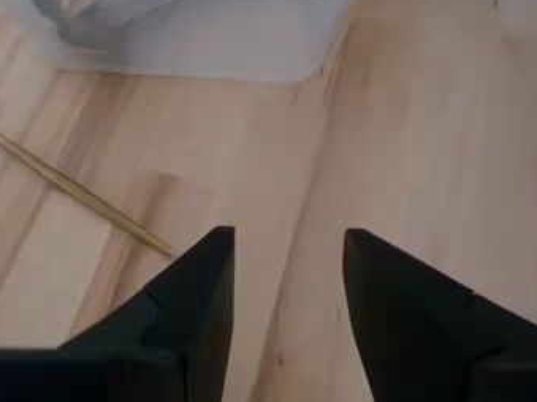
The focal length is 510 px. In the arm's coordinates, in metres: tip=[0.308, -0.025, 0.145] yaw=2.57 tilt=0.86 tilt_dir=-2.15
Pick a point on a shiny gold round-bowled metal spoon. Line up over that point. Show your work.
Shiny gold round-bowled metal spoon: at (29, 155)
Going straight down, the gripper lands at: (271, 364)
Offset right in the picture ≈ -0.134 m
Offset up in the picture ≈ 0.109 m
Picture right, in the arm's axes = (cos(yaw), sin(yaw)) = (cos(2.57), sin(2.57)) = (-0.841, 0.541)
Picture up, in the arm's axes = (-sin(yaw), cos(yaw)) = (-0.541, -0.841)
Move = offset right × picture right + offset up × picture up = -0.134 × (-0.841, 0.541) + 0.109 × (-0.541, -0.841) = (0.054, -0.164) m
Goal = tip + move = (0.308, -0.025) + (0.054, -0.164) = (0.362, -0.189) m
Length of the move = √(0.054² + (-0.164)²) = 0.173 m
Lined up before the move (within 0.02 m)? 0.173 ≥ 0.02, so no
